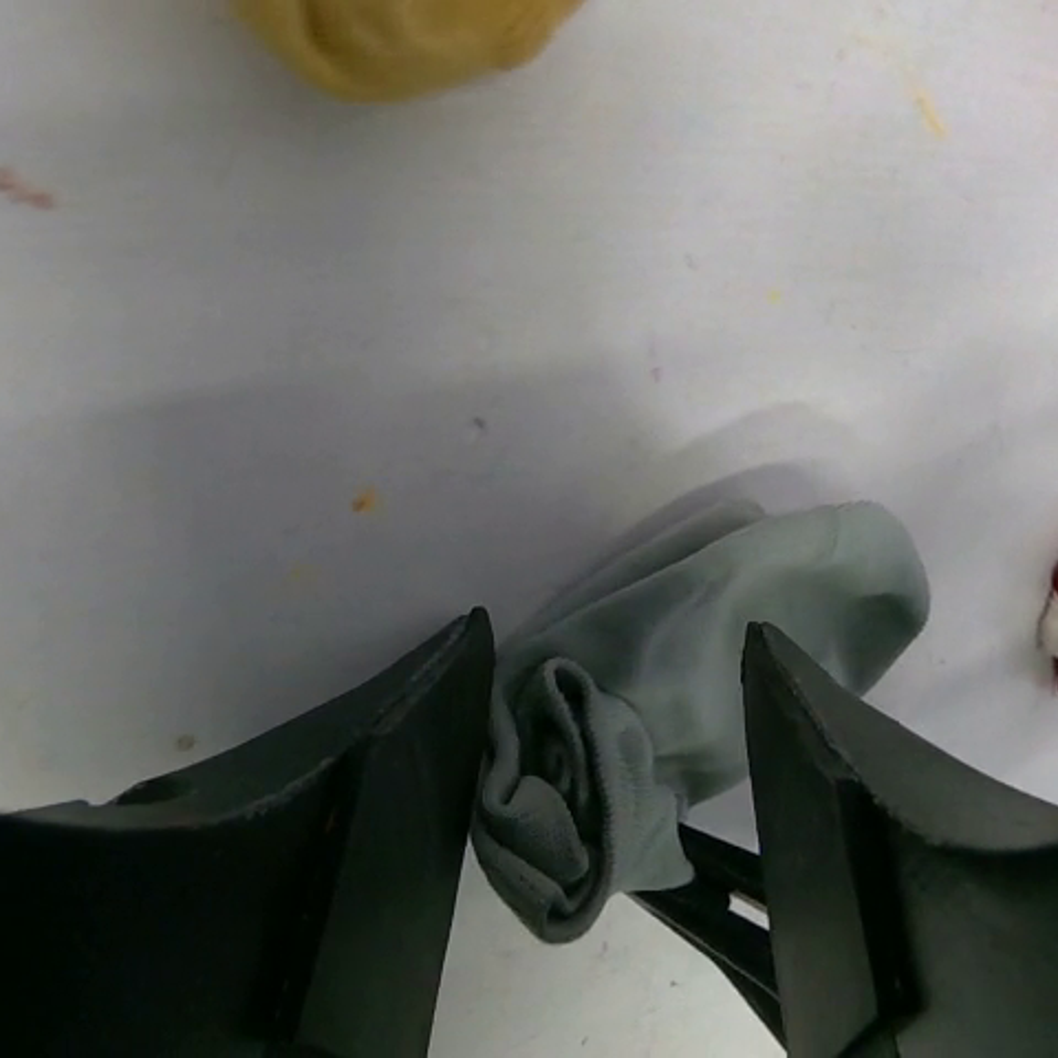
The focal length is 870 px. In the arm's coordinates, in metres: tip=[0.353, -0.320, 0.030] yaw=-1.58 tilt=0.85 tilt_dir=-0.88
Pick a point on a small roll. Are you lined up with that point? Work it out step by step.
Small roll: pixel (366, 49)
Where the gripper would land, going straight down: (576, 614)
Error right in the picture ≈ -0.035 m
Error up in the picture ≈ 0.087 m
Picture right, in the arm's axes = (cos(yaw), sin(yaw)) = (cos(-1.58), sin(-1.58)) = (-0.009, -1.000)
Picture up, in the arm's axes = (-sin(yaw), cos(yaw)) = (1.000, -0.009)
Move = error right × picture right + error up × picture up = -0.035 × (-0.009, -1.000) + 0.087 × (1.000, -0.009) = (0.087, 0.034) m
New position = tip + move = (0.353, -0.320) + (0.087, 0.034) = (0.440, -0.286) m
Distance to move = √(0.087² + 0.034²) = 0.093 m
Lined up (within 0.02 m)? 0.093 ≥ 0.02, so no
